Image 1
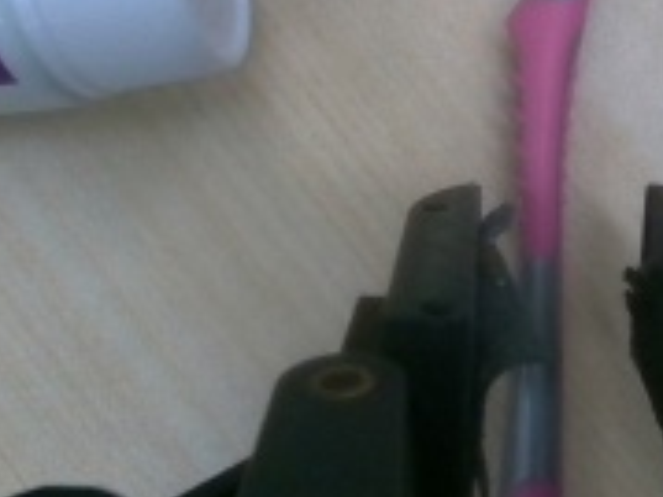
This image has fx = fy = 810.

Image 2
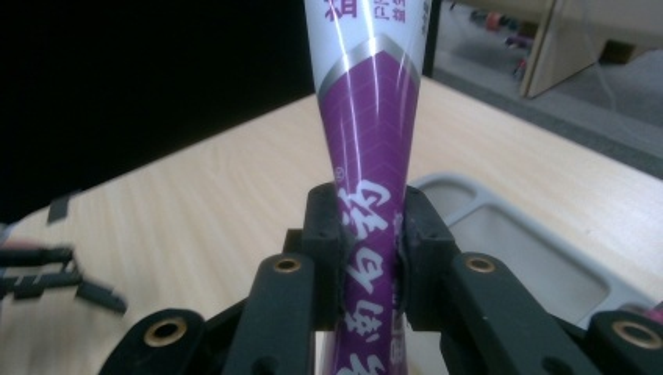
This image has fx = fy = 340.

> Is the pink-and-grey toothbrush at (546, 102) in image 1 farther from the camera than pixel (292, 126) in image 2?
no
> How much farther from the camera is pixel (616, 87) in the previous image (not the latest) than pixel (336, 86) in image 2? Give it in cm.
3.9cm
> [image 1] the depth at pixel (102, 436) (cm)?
about 13.8cm
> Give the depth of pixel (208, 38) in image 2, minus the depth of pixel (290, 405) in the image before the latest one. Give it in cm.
59.3cm
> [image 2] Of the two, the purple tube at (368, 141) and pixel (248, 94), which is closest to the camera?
the purple tube at (368, 141)
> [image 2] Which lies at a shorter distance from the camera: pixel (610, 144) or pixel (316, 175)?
pixel (316, 175)
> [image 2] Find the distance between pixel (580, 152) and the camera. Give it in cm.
about 38.8cm
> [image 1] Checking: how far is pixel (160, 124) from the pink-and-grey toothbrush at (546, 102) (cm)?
about 6.1cm
